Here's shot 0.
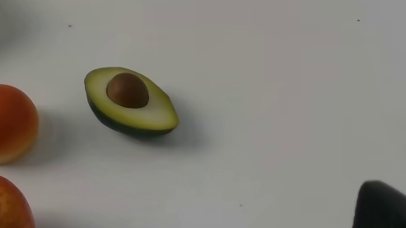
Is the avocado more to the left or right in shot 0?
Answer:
Left.
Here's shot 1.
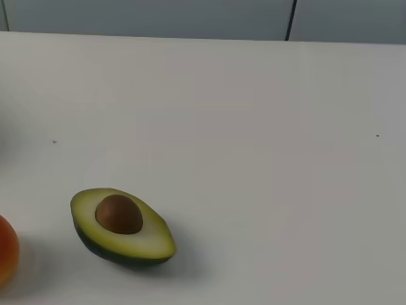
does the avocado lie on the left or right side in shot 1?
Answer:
Left.
